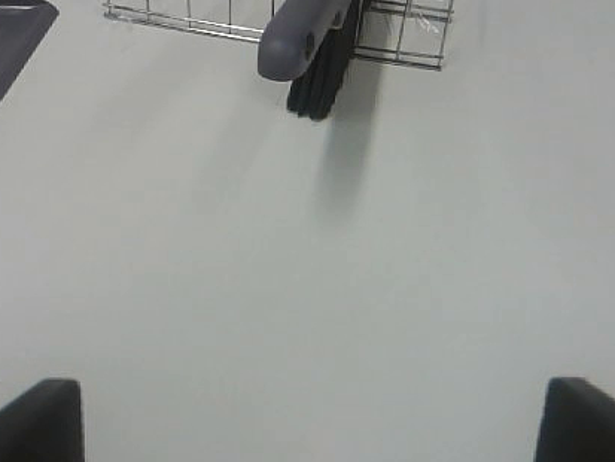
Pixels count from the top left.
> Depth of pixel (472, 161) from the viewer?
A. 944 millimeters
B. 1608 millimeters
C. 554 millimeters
C
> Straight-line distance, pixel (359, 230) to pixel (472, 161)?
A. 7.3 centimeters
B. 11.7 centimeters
B
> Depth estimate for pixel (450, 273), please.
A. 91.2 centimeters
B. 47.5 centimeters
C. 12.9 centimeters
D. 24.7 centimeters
B
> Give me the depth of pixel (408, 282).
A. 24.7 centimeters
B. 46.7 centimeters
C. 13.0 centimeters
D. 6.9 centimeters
B
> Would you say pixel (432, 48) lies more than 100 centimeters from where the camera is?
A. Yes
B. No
B
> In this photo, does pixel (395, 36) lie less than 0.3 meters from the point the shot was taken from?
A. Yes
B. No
B
